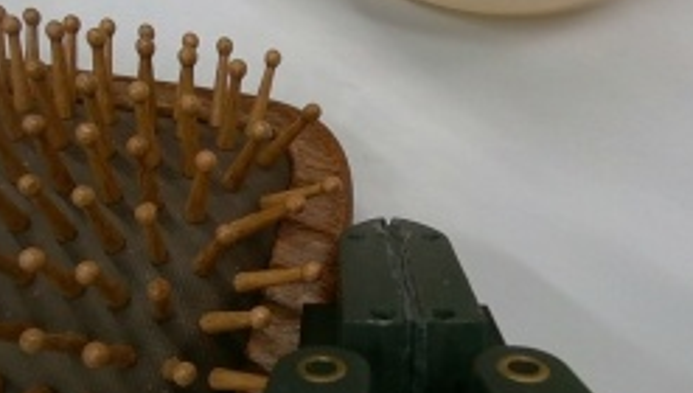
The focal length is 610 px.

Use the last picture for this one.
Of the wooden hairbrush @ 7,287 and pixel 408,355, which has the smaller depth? pixel 408,355
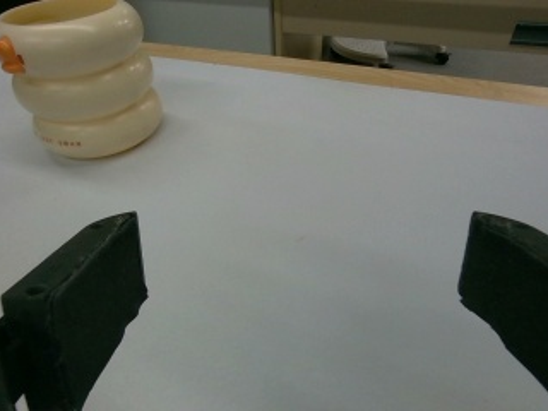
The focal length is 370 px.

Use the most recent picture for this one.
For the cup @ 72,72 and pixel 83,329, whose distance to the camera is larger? the cup @ 72,72
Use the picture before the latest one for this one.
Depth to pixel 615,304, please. approximately 4.5 inches
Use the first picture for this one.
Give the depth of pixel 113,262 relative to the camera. approximately 3.7 inches
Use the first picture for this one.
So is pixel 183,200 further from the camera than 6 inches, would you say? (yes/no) no
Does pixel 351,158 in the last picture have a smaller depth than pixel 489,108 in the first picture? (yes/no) no
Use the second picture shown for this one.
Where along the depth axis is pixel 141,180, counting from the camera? approximately 10.5 inches
